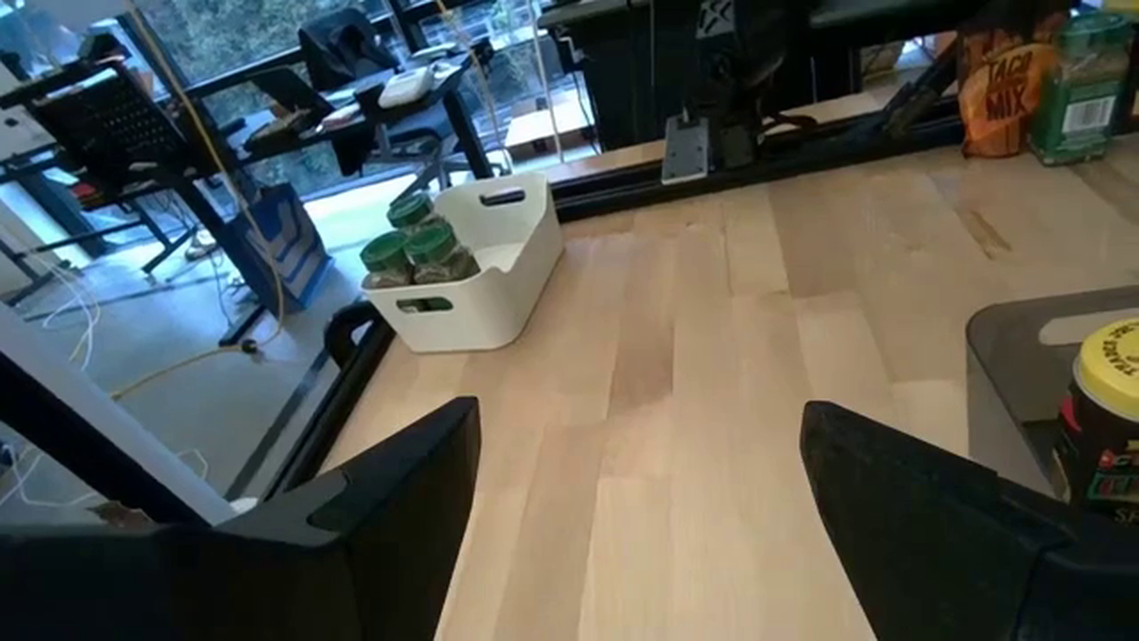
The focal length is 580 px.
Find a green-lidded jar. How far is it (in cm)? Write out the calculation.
Pixel: (445, 264)
Endpoints: (434, 227), (448, 280)
Span in the image = √((448 − 434)² + (280 − 227)²) = 55 px
Actual span ≈ 4.6 cm
Depth = focal length × actual span ÷ span in the image = 580 × 4.6 ÷ 55 = 48.5 cm
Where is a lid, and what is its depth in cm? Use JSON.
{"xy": [1109, 349], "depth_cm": 21.5}
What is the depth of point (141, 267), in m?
3.696
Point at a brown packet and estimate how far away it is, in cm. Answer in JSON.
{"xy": [1006, 61], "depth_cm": 48.0}
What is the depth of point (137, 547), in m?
0.036
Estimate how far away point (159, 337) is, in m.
2.985
